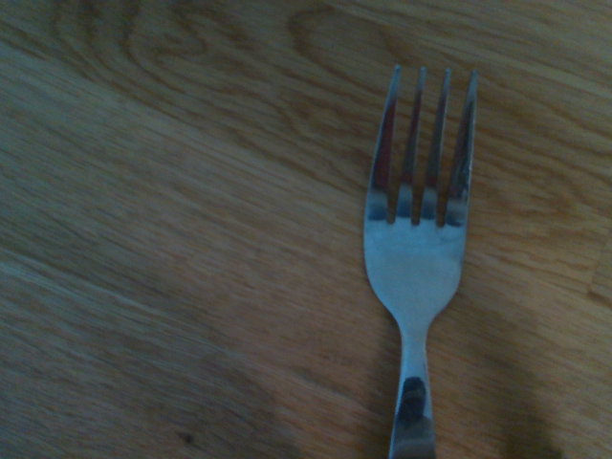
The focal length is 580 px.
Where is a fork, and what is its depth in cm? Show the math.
Position in the image: (413, 253)
Opposite edges: (366, 259), (461, 267)
Size in the image = sqrt((461 - 366)^2 + (267 - 259)^2) = 95 px
Real size ≈ 2.5 cm
Distance = focal length * real size / size in the image = 580 * 2.5 / 95 = 15.3 cm
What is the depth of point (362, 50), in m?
0.17
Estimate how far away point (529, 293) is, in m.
0.16
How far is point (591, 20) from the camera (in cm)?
17.3
